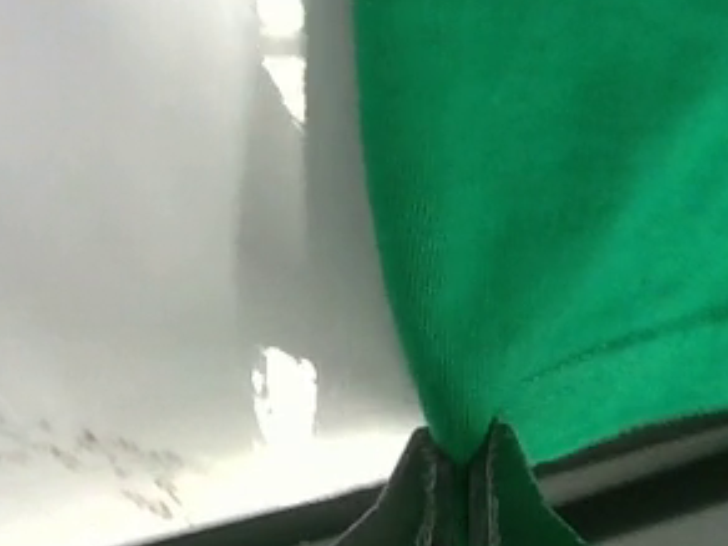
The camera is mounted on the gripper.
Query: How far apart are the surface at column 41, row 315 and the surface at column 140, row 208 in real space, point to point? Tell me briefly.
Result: roughly 0.7 inches
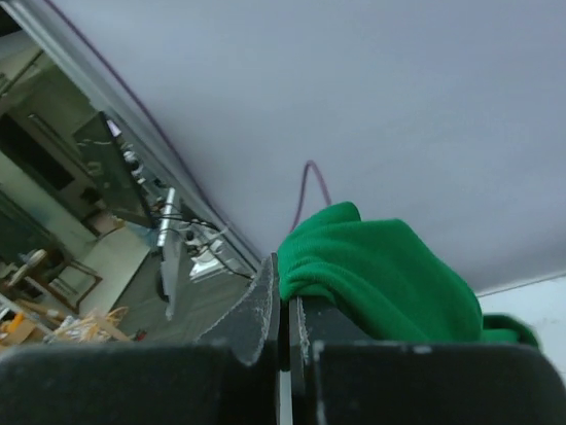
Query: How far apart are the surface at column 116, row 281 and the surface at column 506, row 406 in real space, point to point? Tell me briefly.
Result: roughly 172.4 inches
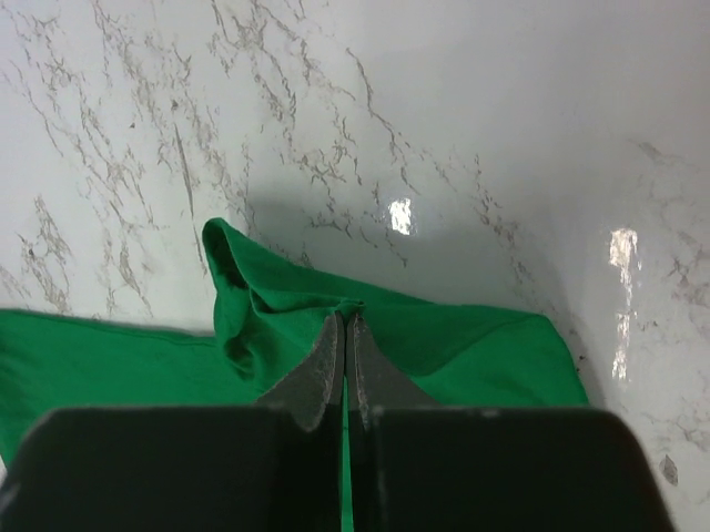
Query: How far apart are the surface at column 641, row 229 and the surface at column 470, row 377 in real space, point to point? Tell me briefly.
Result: roughly 3.5 inches
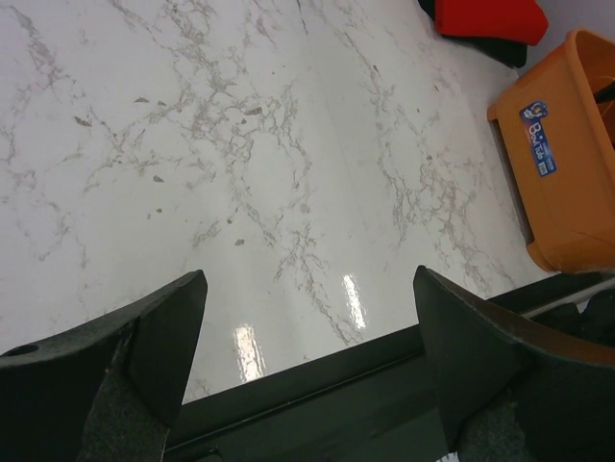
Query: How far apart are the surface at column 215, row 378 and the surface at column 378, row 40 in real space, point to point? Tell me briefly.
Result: roughly 21.9 inches
